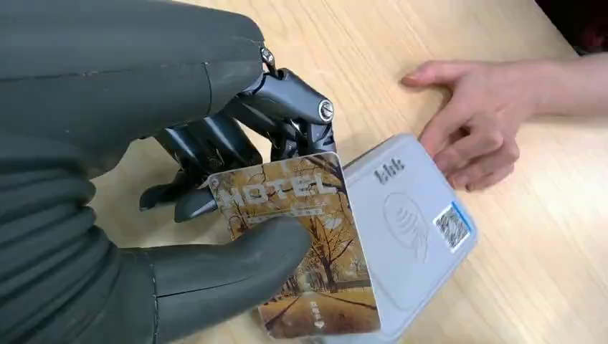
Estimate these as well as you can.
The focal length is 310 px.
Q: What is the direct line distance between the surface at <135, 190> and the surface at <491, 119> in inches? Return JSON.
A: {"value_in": 9.3}
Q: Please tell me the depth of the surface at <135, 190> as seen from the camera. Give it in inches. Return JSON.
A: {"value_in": 6.3}
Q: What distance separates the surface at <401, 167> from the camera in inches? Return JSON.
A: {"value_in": 6.8}
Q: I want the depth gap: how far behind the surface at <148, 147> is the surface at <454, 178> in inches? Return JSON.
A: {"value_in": 2.2}
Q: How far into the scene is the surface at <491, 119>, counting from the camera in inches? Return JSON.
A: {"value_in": 8.7}
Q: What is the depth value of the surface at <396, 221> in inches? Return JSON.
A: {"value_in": 6.3}
